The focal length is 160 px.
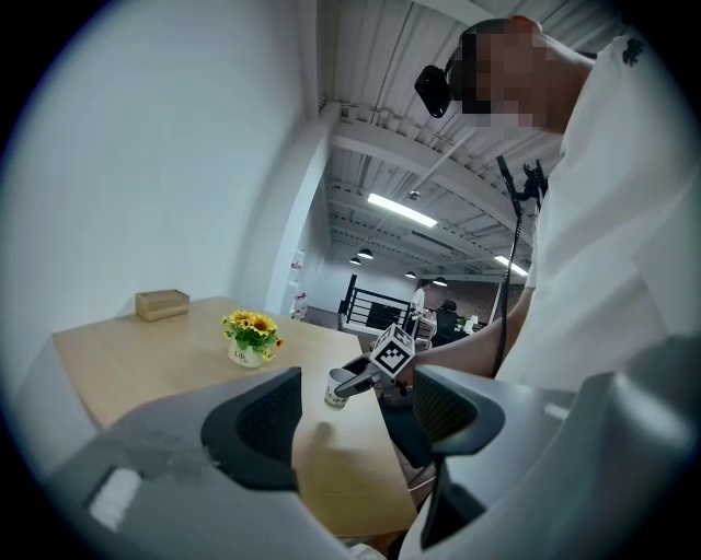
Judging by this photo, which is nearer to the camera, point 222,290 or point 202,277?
point 202,277

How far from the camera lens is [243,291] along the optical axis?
1300mm

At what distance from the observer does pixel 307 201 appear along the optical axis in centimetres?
164.6

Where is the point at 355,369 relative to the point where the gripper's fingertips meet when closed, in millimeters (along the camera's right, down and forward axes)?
(-3, 177, 290)

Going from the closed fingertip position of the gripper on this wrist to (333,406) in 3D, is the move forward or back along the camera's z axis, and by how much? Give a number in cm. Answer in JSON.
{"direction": "forward", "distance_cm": 22.6}

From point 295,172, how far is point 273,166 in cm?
22.1

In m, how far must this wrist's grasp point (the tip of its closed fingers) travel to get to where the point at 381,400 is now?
1.14

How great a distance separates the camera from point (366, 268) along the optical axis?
446.7 cm

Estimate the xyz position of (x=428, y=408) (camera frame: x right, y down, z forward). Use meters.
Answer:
(0.048, 0.082, 0.085)

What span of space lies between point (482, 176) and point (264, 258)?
10.195 ft

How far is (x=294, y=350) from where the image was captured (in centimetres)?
66.2

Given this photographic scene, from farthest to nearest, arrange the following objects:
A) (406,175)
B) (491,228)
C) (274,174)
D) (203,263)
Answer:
(491,228) → (406,175) → (274,174) → (203,263)

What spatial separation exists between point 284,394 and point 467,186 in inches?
109.24

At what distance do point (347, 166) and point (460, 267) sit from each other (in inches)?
168.65

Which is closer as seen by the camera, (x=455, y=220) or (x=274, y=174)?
(x=274, y=174)

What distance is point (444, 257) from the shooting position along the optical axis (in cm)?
458.9

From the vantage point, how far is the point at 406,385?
1.057 ft

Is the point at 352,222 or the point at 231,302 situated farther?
the point at 352,222

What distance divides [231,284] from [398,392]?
1.35m

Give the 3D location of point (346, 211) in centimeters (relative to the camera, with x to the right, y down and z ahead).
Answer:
(-18.5, -183.4, 417.3)

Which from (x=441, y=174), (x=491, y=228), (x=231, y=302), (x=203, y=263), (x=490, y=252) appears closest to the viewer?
(x=203, y=263)

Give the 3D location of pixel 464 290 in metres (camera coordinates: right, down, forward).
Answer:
(3.408, 0.296, 4.511)

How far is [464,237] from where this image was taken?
3.65 meters

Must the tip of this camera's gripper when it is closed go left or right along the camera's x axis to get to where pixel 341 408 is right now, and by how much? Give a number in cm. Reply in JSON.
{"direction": "left", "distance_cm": 3.8}

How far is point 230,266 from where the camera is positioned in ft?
3.48

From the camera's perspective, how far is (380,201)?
2.92 metres

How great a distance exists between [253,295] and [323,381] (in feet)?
3.73
